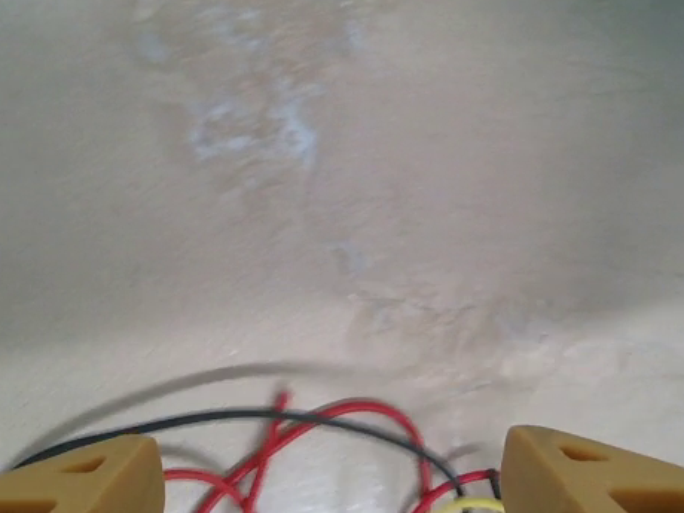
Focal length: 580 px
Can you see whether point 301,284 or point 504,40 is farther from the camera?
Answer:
Point 504,40.
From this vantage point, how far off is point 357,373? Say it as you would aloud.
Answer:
Nineteen centimetres.
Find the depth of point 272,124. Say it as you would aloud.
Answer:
Nineteen centimetres.
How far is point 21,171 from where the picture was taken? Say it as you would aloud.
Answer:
Sixteen centimetres.
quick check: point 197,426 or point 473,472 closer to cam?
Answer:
Point 197,426.
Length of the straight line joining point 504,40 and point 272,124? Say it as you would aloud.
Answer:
Ten centimetres.
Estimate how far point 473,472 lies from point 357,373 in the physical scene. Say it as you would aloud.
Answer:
Six centimetres.
